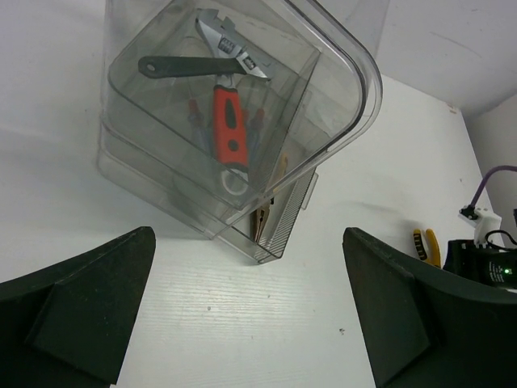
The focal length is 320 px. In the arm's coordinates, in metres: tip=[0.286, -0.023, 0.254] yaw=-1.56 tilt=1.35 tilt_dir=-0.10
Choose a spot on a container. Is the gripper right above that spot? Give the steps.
Container: pixel (155, 112)
Going straight down, the gripper lands at: (152, 299)
Error right in the image ≈ -0.042 m
Error up in the image ≈ 0.144 m
Image right, in the arm's axes = (cos(yaw), sin(yaw)) = (cos(-1.56), sin(-1.56)) = (0.011, -1.000)
Image up, in the arm's axes = (-sin(yaw), cos(yaw)) = (1.000, 0.011)
Move = error right · image right + error up · image up = -0.042 · (0.011, -1.000) + 0.144 · (1.000, 0.011) = (0.144, 0.044) m
Goal = tip + move = (0.286, -0.023) + (0.144, 0.044) = (0.430, 0.021) m
Length of the move = √(0.144² + 0.044²) = 0.151 m
Lined up (within 0.02 m)? 0.151 ≥ 0.02, so no
